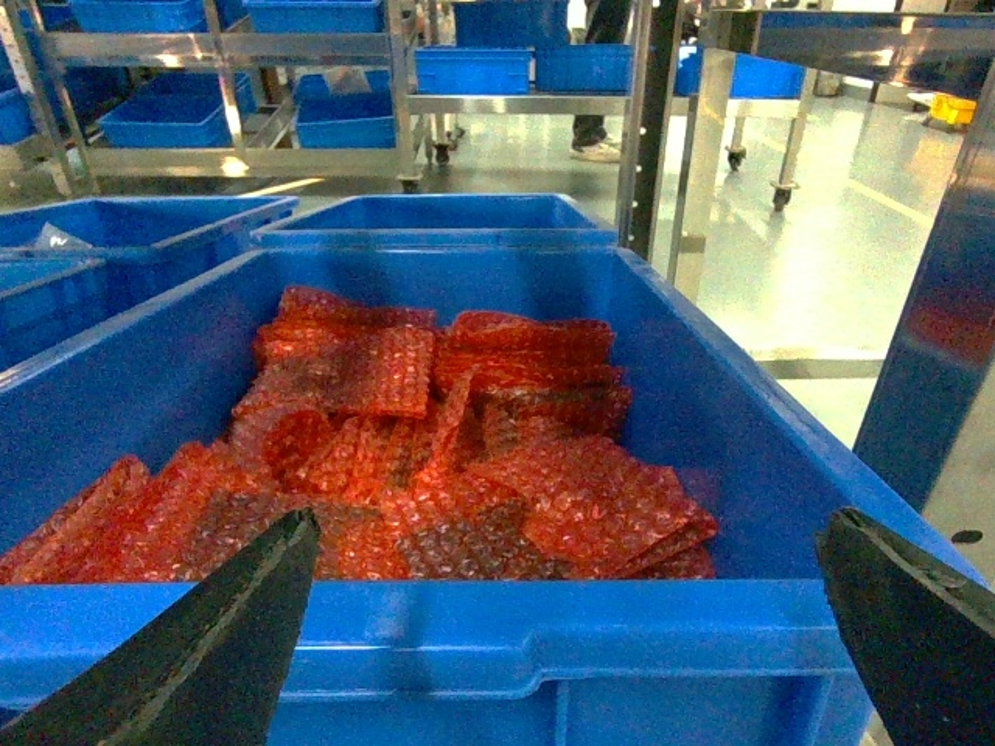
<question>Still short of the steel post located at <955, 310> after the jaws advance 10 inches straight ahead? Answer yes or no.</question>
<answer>no</answer>
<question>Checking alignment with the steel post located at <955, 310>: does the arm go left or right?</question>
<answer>right</answer>
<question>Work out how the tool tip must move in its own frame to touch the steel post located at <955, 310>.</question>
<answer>right by 6.2 inches, down by 0.9 inches, forward by 5.7 inches</answer>
